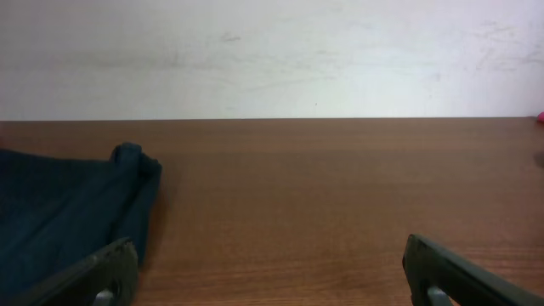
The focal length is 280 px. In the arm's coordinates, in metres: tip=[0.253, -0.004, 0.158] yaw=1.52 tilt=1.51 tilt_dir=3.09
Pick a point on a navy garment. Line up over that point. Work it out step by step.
Navy garment: pixel (76, 203)
Where the gripper would land: below the image
Error right in the image ≈ -0.199 m
Error up in the image ≈ 0.152 m
Image right, in the arm's axes = (cos(yaw), sin(yaw)) = (cos(1.52), sin(1.52)) = (0.051, 0.999)
Image up, in the arm's axes = (-sin(yaw), cos(yaw)) = (-0.999, 0.051)
Move = error right · image right + error up · image up = -0.199 · (0.051, 0.999) + 0.152 · (-0.999, 0.051) = (-0.162, -0.191) m
Goal = tip + move = (0.253, -0.004) + (-0.162, -0.191) = (0.091, -0.195) m
Distance to move = √((-0.162)² + (-0.191)²) = 0.250 m
Already lined up (within 0.02 m)? 0.250 ≥ 0.02, so no
